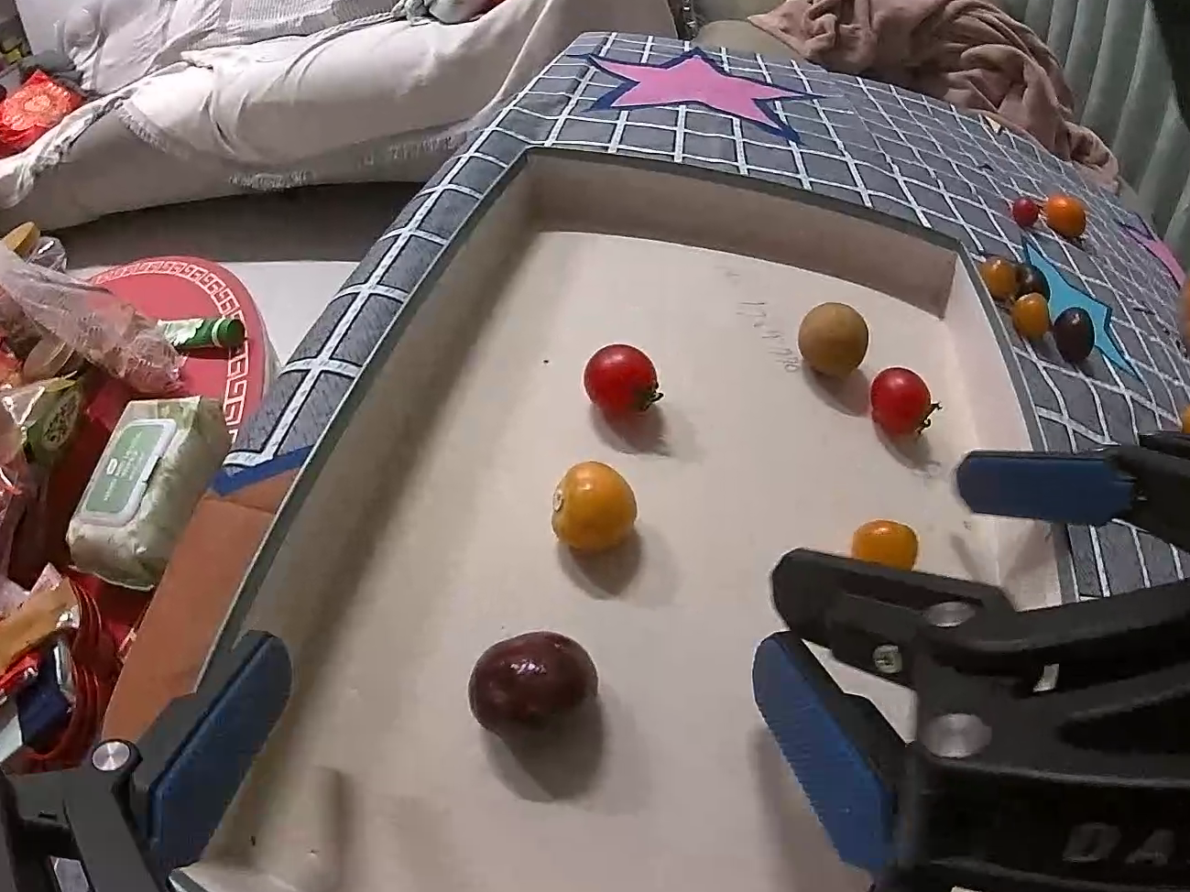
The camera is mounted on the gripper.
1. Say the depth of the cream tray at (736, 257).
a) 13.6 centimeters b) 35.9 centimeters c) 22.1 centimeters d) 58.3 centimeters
c
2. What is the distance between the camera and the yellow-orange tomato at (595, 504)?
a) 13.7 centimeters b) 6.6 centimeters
a
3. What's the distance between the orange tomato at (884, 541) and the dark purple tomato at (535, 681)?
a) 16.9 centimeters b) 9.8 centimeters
b
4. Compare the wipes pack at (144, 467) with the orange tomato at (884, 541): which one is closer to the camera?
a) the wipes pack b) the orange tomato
b
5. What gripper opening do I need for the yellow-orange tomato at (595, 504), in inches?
0.8 inches.
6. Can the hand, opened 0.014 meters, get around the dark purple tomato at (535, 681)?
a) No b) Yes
a
